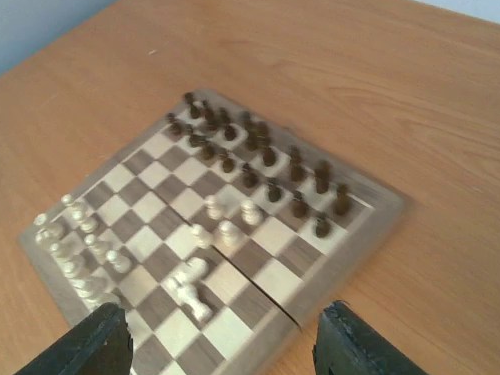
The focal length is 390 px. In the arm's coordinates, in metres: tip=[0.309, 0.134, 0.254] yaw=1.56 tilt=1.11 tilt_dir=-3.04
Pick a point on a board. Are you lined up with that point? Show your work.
Board: pixel (269, 282)
Going straight down, the gripper lands: below the image
Gap right in the image ≈ -0.008 m
Gap up in the image ≈ 0.103 m
Image right, in the arm's axes = (cos(yaw), sin(yaw)) = (cos(1.56), sin(1.56)) = (0.011, 1.000)
Image up, in the arm's axes = (-sin(yaw), cos(yaw)) = (-1.000, 0.011)
Move = gap right · image right + gap up · image up = -0.008 · (0.011, 1.000) + 0.103 · (-1.000, 0.011) = (-0.103, -0.007) m
Target = tip + move = (0.309, 0.134) + (-0.103, -0.007) = (0.206, 0.127) m
Distance to move = √((-0.103)² + (-0.007)²) = 0.103 m
Lined up (within 0.02 m)? 0.103 ≥ 0.02, so no
